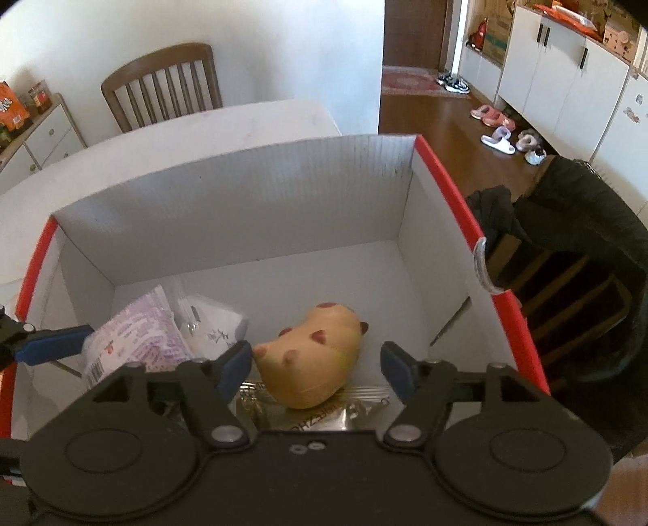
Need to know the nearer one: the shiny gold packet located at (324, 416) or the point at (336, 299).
the shiny gold packet located at (324, 416)

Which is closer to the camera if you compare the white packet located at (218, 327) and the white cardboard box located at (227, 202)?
the white packet

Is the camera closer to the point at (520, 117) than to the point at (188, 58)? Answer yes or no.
no

